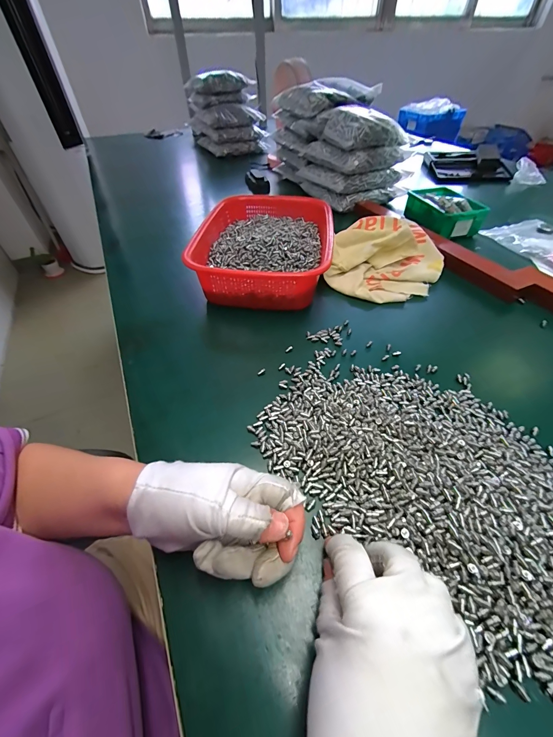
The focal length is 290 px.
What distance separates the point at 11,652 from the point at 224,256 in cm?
45.0

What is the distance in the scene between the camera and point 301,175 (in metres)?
0.760

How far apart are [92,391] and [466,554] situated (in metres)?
2.303

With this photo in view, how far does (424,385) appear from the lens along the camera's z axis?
333 millimetres

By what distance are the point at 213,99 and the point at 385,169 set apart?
80.3cm

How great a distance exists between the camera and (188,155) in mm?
1156

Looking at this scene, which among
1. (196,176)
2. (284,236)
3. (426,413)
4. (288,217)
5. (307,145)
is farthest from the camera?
(196,176)

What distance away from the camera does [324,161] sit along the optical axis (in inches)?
26.42

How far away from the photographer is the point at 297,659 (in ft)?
0.615

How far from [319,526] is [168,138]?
159.4cm

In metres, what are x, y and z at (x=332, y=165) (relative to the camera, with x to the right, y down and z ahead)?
(0.126, -0.459, 0.660)

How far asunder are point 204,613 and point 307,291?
14.33 inches

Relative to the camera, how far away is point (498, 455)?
0.893ft

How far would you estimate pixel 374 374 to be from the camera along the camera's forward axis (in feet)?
1.135

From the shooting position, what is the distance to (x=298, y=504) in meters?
0.203

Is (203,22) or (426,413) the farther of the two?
(203,22)

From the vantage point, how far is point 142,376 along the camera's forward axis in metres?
0.348

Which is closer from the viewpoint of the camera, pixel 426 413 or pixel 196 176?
pixel 426 413

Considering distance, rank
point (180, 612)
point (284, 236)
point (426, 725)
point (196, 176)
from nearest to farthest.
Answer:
point (426, 725) → point (180, 612) → point (284, 236) → point (196, 176)

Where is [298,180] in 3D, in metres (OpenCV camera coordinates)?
(0.060, -0.505, 0.785)

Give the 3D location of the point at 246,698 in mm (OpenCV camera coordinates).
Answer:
(-18, 199, 176)

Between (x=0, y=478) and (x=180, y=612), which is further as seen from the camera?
(x=0, y=478)

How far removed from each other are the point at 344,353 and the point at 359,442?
13.3 centimetres
